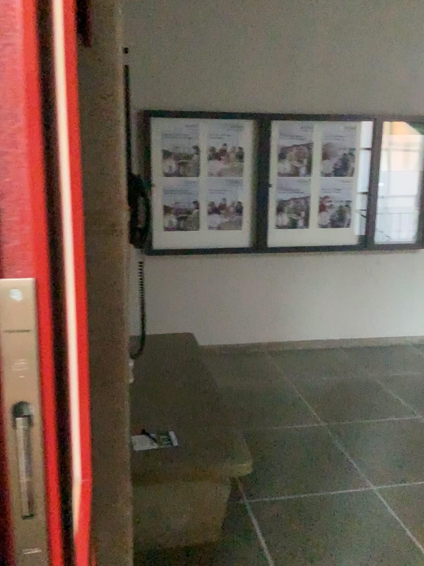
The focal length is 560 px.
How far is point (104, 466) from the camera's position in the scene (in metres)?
1.18

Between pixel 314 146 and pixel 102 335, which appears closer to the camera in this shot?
pixel 102 335

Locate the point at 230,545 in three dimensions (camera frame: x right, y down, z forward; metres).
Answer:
(0.08, 1.14, 2.46)

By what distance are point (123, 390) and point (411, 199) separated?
13.8ft

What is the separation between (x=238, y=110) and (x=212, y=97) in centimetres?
23

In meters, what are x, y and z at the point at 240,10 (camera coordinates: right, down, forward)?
(0.22, -2.08, 4.21)

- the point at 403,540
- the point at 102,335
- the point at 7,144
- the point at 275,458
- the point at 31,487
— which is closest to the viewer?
the point at 7,144

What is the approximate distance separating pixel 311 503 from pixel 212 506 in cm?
57

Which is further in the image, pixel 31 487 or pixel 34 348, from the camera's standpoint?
pixel 31 487

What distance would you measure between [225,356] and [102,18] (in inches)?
153

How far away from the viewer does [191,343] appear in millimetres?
3774

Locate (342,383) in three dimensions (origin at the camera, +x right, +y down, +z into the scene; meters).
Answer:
(0.98, 0.75, 4.19)

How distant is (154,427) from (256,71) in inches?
118

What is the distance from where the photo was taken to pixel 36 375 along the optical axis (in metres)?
0.49

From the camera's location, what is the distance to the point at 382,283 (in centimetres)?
494

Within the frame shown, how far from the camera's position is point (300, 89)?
4.44 m

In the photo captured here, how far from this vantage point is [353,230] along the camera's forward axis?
4.79 meters

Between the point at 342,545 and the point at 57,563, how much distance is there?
2.20 meters

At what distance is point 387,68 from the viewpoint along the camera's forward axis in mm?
4519

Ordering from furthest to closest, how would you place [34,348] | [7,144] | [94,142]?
[94,142] > [34,348] > [7,144]

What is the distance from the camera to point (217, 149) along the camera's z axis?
442 centimetres

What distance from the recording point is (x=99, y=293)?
42.4 inches

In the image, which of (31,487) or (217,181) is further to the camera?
(217,181)
